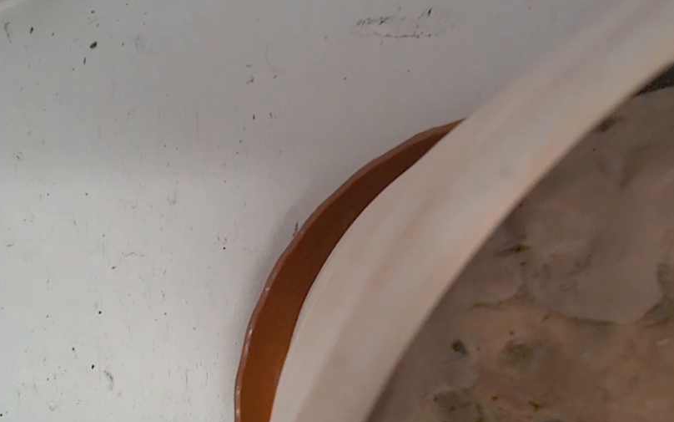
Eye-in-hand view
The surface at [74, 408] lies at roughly 202 mm from the camera.
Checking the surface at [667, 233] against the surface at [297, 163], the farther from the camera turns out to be the surface at [297, 163].
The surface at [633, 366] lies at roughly 112 mm from the camera.
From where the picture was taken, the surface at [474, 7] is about 216 mm away.
